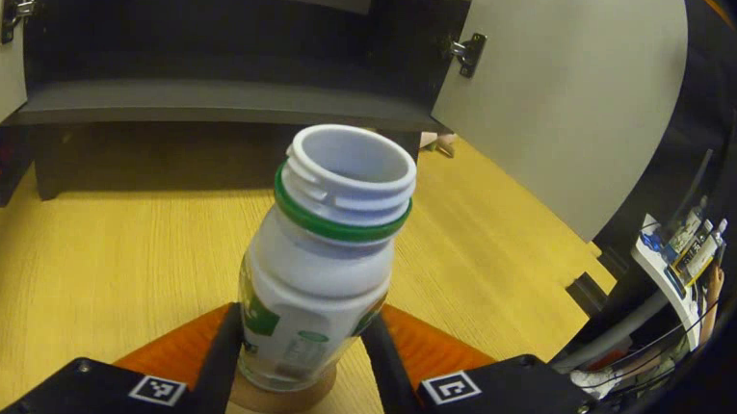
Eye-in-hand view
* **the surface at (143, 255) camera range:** 254 millimetres
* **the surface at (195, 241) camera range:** 296 millimetres
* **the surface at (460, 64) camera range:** 369 millimetres
